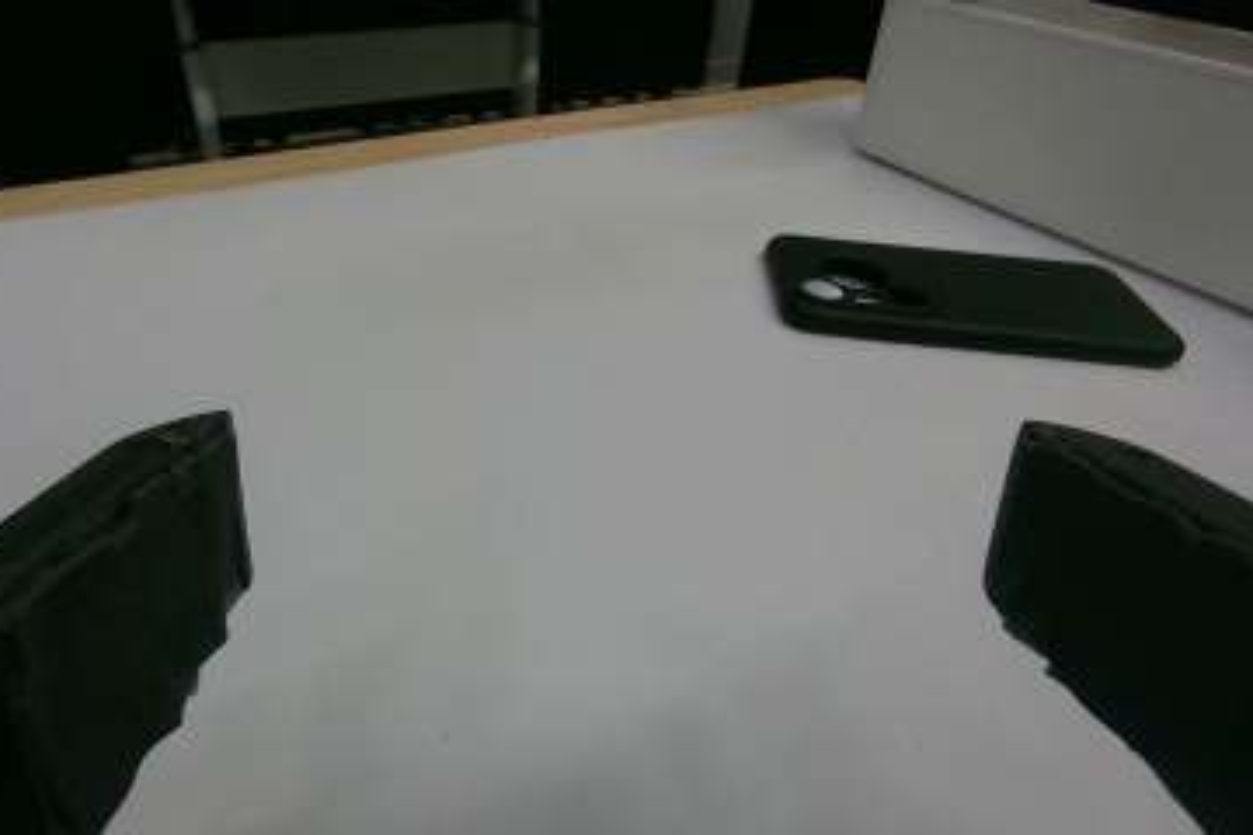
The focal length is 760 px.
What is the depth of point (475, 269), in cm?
34.1
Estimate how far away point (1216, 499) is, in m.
0.069
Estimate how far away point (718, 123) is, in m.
0.524
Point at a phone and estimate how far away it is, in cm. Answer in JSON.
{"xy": [857, 287], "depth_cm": 33.2}
